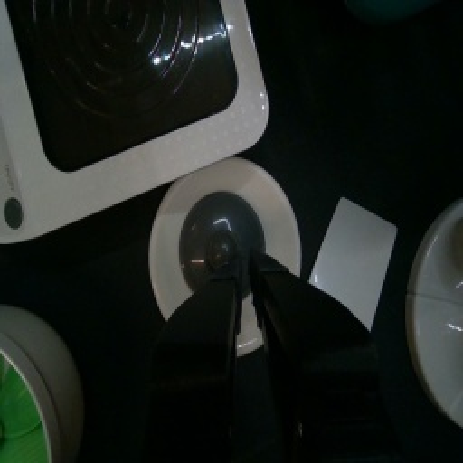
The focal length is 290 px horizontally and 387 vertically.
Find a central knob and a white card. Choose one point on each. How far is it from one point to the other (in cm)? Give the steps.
Central knob: at (223, 250), depth ~ 17.5 cm
White card: at (355, 264), depth ~ 19.4 cm
Difference in the image plane ~ 9.0 cm
Depth difference = 19.4 - 17.5 = 1.9 cm
Straight-line distance = sqrt(difference in the image plane**2 + depth difference**2) = sqrt(9.0**2 + 1.9**2) = 9.2 cm
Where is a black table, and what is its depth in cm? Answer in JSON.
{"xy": [109, 254], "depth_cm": 18.7}
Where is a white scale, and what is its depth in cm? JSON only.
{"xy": [127, 82], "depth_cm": 16.2}
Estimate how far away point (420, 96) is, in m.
0.205
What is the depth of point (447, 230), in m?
0.193
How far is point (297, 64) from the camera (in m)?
0.198
